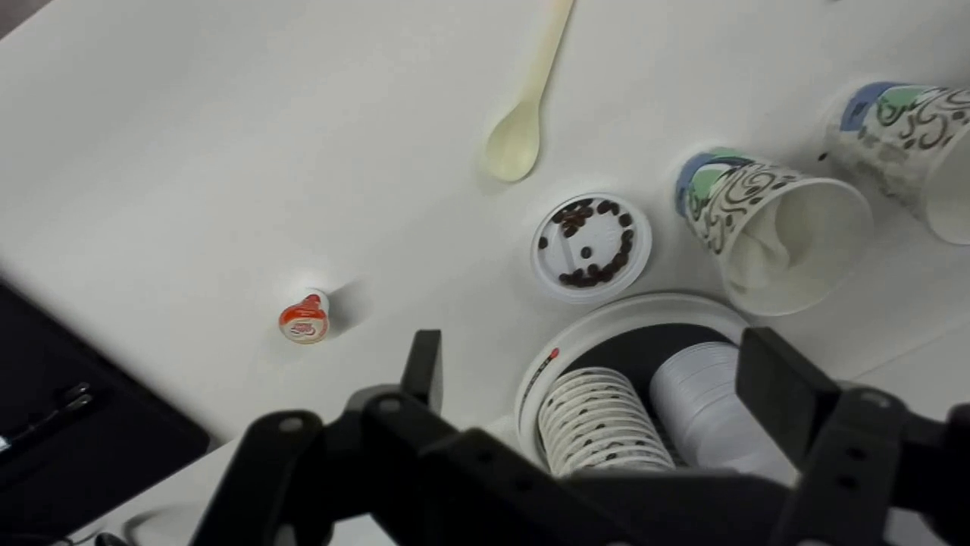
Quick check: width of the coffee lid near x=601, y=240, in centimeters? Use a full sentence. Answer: The coffee lid near x=601, y=240 measures 8.8 centimeters across.
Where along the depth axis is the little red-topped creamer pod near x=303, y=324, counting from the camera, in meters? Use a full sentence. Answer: The little red-topped creamer pod near x=303, y=324 sits 0.392 meters from the camera.
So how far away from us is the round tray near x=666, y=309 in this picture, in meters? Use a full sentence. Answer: The round tray near x=666, y=309 is at a depth of 0.436 meters.
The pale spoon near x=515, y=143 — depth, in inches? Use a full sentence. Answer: The pale spoon near x=515, y=143 appears at a camera distance of 14.5 inches.
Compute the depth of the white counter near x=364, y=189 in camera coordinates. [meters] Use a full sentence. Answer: The white counter near x=364, y=189 sits 0.380 meters from the camera.
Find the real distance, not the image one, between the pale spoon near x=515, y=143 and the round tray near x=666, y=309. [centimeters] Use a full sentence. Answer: Going straight from the pale spoon near x=515, y=143 to the round tray near x=666, y=309 covers 18.0 centimeters.
